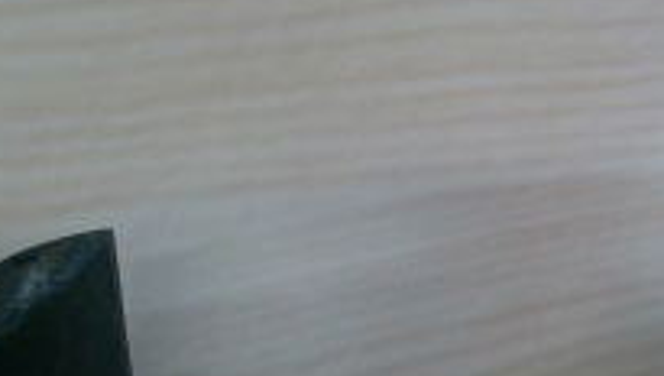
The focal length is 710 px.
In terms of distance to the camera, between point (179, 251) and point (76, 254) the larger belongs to point (179, 251).
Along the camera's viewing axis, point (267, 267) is 11.6 cm out.
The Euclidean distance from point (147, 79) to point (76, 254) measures 6.5 cm.
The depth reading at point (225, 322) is 11.2 cm.
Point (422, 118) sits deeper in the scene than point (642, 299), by 2.1 cm.
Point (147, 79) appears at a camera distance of 13.8 cm.
